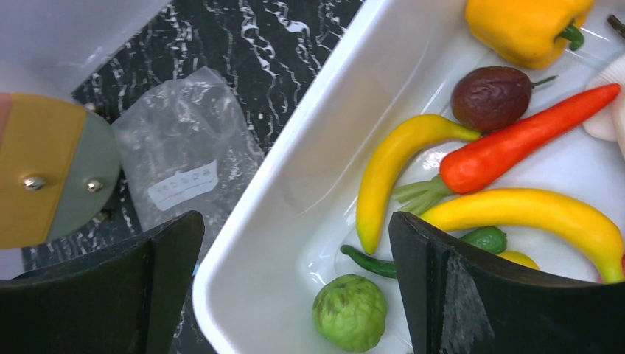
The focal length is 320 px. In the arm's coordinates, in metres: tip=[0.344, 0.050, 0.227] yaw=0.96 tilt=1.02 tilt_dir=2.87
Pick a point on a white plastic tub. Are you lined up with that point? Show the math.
White plastic tub: pixel (407, 51)
Spot straight below the gripper: (396, 205)
Error right in the image ≈ 0.027 m
Error up in the image ≈ 0.130 m
Image right, in the arm's axes = (cos(yaw), sin(yaw)) = (cos(0.96), sin(0.96)) = (0.574, 0.819)
Image up, in the arm's axes = (-sin(yaw), cos(yaw)) = (-0.819, 0.574)
Move = error right · image right + error up · image up = 0.027 · (0.574, 0.819) + 0.130 · (-0.819, 0.574) = (-0.091, 0.097) m
Target = tip + move = (0.344, 0.050) + (-0.091, 0.097) = (0.253, 0.147) m
Length of the move = √((-0.091)² + 0.097²) = 0.133 m
Lined up (within 0.02 m)? 0.133 ≥ 0.02, so no
